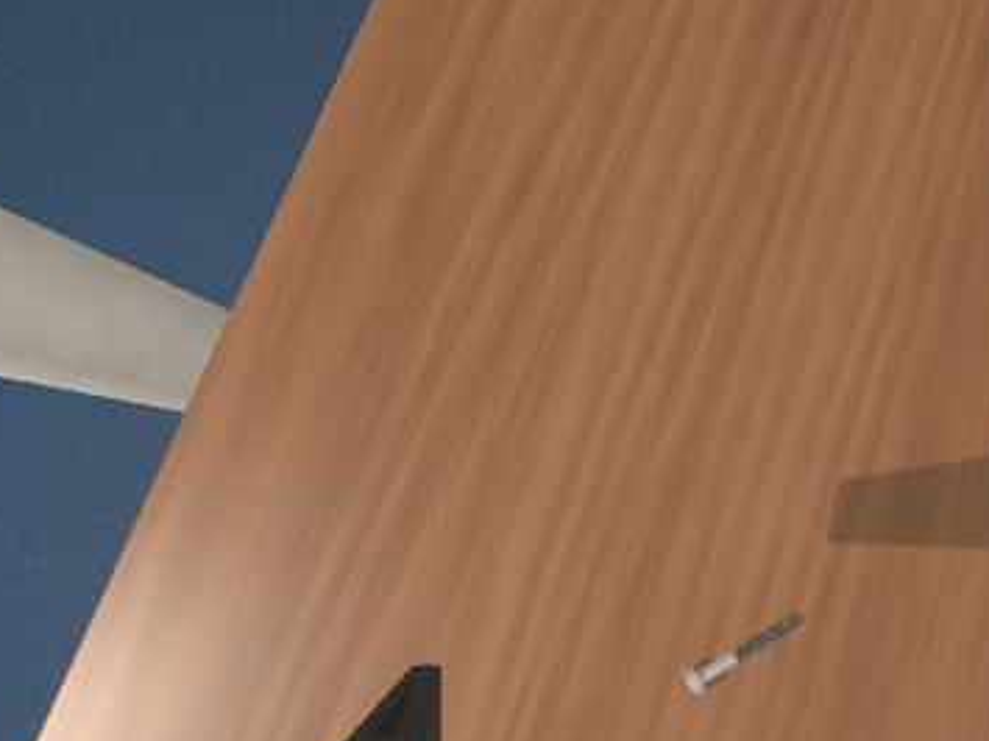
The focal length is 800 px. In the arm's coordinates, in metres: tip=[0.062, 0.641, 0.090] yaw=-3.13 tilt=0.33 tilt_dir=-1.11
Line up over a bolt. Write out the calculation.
Bolt: pixel (731, 658)
Spot straight below the gripper: (716, 631)
Error right in the image: about 0.002 m
Error up in the image: about -0.004 m
Image right, in the arm's axes = (cos(yaw), sin(yaw)) = (cos(-3.13), sin(-3.13)) = (-1.000, -0.012)
Image up, in the arm's axes = (-sin(yaw), cos(yaw)) = (0.012, -1.000)
Move = error right * image right + error up * image up = 0.002 * (-1.000, -0.012) + (-0.004) * (0.012, -1.000) = (-0.002, 0.004) m
New position = tip + move = (0.062, 0.641) + (-0.002, 0.004) = (0.060, 0.645) m
Distance to move = sqrt((-0.002)^2 + 0.004^2) = 0.004 m
Lined up before moving (within 0.02 m)? 0.004 < 0.02, so yes
